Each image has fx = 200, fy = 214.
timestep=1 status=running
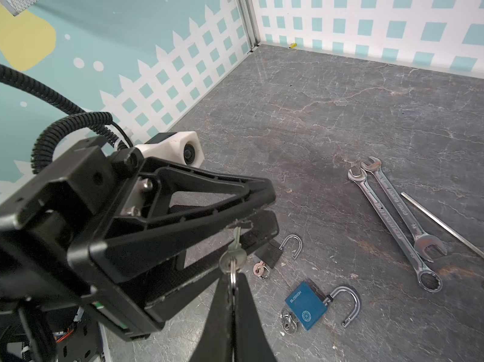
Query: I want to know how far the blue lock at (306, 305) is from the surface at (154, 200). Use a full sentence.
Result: The Euclidean distance from the blue lock at (306, 305) to the surface at (154, 200) measures 23.4 cm.
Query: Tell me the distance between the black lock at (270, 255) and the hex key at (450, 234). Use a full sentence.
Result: The real-world distance between the black lock at (270, 255) and the hex key at (450, 234) is approximately 21.8 cm.
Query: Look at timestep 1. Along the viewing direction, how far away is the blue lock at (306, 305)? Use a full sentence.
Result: The blue lock at (306, 305) sits 25.6 cm from the camera.
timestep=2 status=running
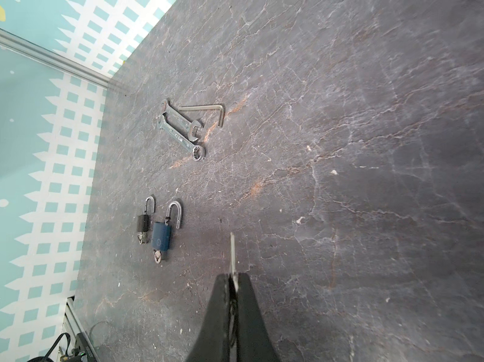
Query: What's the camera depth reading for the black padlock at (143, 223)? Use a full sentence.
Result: From where the picture was taken, the black padlock at (143, 223) is about 35.4 cm away.
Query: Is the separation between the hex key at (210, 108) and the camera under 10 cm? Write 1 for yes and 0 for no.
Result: 0
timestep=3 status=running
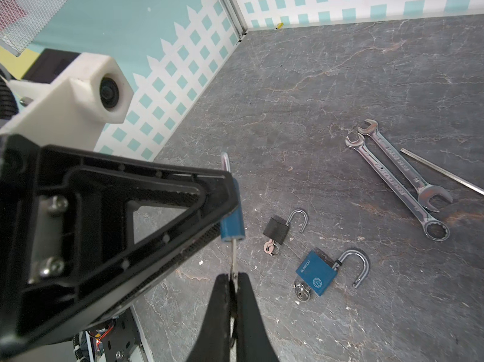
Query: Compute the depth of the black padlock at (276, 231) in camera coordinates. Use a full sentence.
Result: The depth of the black padlock at (276, 231) is 31.2 cm.
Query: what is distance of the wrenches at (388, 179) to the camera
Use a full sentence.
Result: The camera is separated from the wrenches at (388, 179) by 27.5 cm.
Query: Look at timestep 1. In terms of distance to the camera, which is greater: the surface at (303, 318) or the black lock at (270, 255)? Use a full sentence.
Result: Comparing the surface at (303, 318) with the black lock at (270, 255), the object at greater depth is the black lock at (270, 255).
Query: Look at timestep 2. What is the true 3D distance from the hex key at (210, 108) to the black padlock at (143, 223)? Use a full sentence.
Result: The direct distance between the hex key at (210, 108) and the black padlock at (143, 223) works out to 22.4 cm.
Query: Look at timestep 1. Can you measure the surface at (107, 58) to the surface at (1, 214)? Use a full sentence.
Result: As the crow flies, the surface at (107, 58) to the surface at (1, 214) is 54.6 cm.
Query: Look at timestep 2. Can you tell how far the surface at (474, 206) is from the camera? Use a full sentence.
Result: Seen from the camera, the surface at (474, 206) lies at a depth of 11.8 cm.
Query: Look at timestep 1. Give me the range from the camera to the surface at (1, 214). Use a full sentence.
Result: The estimated depth of the surface at (1, 214) from the camera is 6.7 cm.
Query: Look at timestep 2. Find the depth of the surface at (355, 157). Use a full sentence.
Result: From the lens, the surface at (355, 157) is about 15.8 cm away.
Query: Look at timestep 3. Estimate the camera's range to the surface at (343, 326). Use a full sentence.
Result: From the look of it, the surface at (343, 326) is 24.3 cm from the camera.
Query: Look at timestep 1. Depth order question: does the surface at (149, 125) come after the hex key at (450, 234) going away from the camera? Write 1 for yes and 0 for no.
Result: 1
